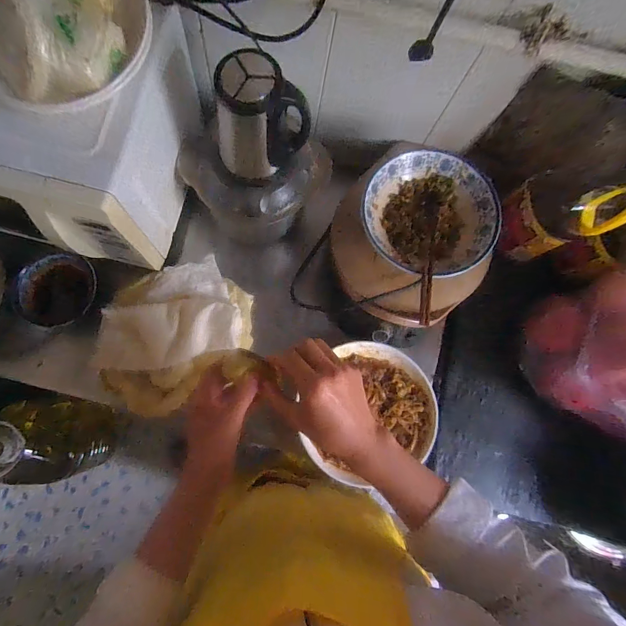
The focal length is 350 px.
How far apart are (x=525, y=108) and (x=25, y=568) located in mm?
1949

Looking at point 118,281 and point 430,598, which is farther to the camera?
point 118,281

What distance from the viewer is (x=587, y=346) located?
1.986ft

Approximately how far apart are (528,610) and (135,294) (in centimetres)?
66.8

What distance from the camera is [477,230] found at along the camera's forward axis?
0.604 meters

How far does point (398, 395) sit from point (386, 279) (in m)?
0.214

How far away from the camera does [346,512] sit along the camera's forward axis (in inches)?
20.55

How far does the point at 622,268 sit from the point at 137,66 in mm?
769

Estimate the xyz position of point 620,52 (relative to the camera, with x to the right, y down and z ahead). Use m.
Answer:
(0.371, -0.316, 0.504)

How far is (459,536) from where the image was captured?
13.67 inches

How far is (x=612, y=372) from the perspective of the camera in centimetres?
57.4

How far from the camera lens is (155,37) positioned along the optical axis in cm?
46.6

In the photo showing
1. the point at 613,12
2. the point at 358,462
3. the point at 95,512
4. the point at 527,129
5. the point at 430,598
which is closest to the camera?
the point at 430,598

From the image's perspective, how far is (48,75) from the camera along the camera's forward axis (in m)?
0.382

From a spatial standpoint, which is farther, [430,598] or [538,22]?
[538,22]

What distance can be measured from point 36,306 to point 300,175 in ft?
1.800

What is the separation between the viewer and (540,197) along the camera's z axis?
25.49 inches

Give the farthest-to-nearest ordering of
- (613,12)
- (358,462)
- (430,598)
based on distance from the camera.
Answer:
(613,12) → (358,462) → (430,598)

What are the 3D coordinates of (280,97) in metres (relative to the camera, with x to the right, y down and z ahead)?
(-0.045, -0.265, 0.455)

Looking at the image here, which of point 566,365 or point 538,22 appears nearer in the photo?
point 538,22

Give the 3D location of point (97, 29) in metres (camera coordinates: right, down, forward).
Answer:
(-0.241, -0.311, 0.385)

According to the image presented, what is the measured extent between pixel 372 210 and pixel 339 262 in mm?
102

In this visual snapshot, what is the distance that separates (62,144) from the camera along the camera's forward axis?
0.464 m
